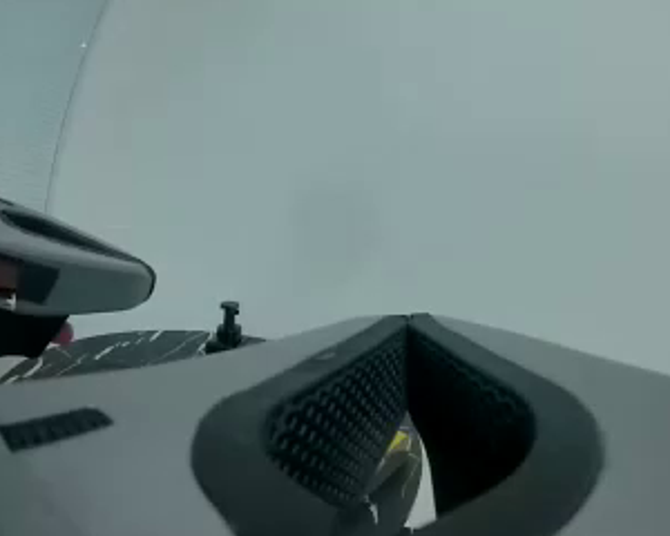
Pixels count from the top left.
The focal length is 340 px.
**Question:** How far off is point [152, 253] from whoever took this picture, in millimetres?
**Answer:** 1317 millimetres

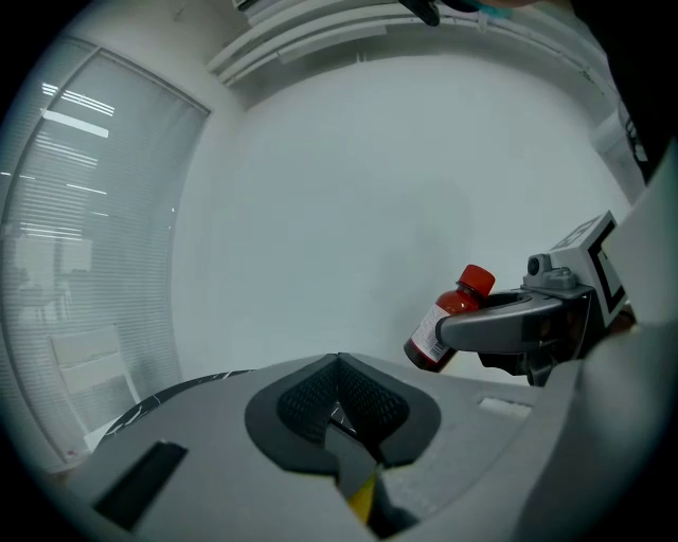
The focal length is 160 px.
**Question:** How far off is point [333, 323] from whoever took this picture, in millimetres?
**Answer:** 655 millimetres

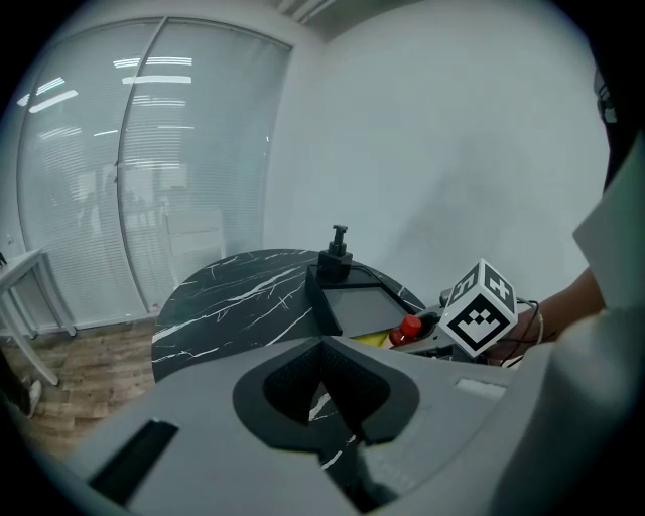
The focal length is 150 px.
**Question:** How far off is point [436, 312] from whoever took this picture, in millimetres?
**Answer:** 227 millimetres

